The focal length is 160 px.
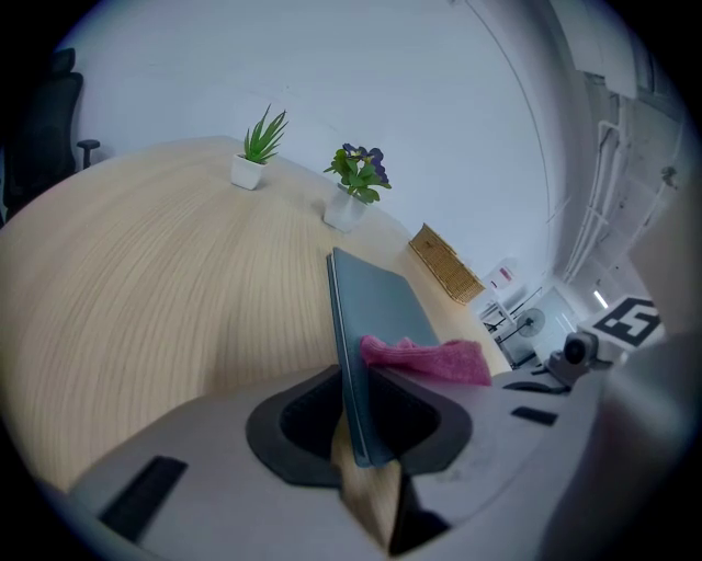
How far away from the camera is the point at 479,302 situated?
1813 millimetres

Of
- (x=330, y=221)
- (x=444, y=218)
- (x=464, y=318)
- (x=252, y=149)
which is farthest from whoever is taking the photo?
(x=444, y=218)

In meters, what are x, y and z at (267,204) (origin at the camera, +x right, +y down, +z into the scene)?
(-0.134, -0.122, 0.233)

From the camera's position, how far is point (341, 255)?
215mm

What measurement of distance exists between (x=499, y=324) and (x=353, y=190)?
12.245 ft

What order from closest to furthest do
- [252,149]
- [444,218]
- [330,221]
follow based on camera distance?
[252,149]
[330,221]
[444,218]

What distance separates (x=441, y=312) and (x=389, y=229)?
38.9cm

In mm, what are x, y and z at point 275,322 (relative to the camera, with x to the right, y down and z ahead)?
(-57, 32, 118)

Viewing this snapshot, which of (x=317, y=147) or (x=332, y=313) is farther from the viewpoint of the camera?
(x=317, y=147)

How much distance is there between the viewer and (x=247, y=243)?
0.154m

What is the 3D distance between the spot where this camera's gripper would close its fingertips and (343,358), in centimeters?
1.9

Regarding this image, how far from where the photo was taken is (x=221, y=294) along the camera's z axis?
0.344ft

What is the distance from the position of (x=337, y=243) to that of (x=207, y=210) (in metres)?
0.188

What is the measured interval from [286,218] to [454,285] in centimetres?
46.8

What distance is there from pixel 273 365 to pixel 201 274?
91mm

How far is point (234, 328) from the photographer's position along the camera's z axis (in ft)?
0.314

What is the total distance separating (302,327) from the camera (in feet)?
0.420

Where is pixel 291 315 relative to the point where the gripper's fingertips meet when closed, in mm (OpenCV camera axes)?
(-57, -25, 20)

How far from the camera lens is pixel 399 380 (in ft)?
0.251

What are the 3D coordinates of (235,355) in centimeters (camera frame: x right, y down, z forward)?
(-7.2, 4.7, 8.5)

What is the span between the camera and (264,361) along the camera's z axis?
0.307ft

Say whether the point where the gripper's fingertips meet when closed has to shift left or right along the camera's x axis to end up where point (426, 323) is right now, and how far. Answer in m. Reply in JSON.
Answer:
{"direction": "right", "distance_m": 0.098}

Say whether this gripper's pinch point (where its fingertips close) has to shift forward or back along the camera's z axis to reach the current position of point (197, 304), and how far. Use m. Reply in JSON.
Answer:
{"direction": "back", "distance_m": 0.021}

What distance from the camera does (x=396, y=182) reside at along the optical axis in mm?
823

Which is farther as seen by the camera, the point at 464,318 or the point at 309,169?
the point at 309,169

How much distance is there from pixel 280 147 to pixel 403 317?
2.818 feet
